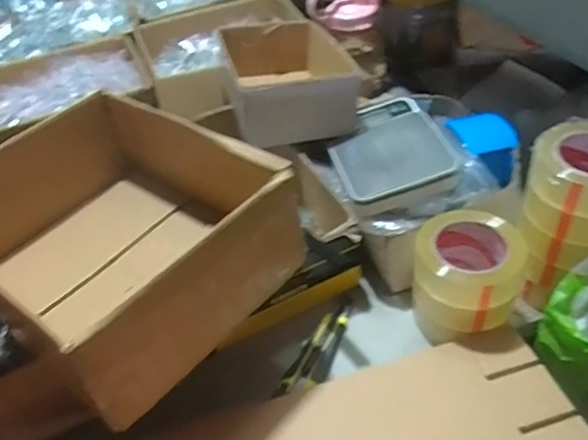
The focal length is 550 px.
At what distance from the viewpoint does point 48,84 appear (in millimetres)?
1028

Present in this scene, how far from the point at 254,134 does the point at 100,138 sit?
22.1cm

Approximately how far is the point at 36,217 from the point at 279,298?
0.308m

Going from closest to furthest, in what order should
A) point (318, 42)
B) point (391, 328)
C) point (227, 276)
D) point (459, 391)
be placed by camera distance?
point (227, 276) → point (459, 391) → point (391, 328) → point (318, 42)

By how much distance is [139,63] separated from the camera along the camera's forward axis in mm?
1044

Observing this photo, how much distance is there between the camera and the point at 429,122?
30.41 inches

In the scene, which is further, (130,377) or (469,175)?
(469,175)

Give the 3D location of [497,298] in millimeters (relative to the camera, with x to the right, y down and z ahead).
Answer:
(213, 82, 575)

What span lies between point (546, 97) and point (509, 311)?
442mm

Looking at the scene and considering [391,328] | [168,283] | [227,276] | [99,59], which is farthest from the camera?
[99,59]

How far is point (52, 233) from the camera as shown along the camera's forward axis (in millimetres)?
674

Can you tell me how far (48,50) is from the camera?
1.083 meters

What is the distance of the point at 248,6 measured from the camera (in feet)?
3.861

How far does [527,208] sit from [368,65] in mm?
531

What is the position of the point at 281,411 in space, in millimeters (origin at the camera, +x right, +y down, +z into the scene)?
(-13, 196, 565)

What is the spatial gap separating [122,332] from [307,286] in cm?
30.5

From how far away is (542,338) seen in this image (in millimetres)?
592

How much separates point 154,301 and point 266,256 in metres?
0.129

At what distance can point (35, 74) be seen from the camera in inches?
41.45

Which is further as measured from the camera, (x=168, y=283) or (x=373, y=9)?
(x=373, y=9)

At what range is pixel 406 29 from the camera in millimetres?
1060

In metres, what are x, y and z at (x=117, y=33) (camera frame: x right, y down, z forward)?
(-0.374, -0.396, 1.163)

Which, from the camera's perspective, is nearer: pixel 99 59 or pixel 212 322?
pixel 212 322
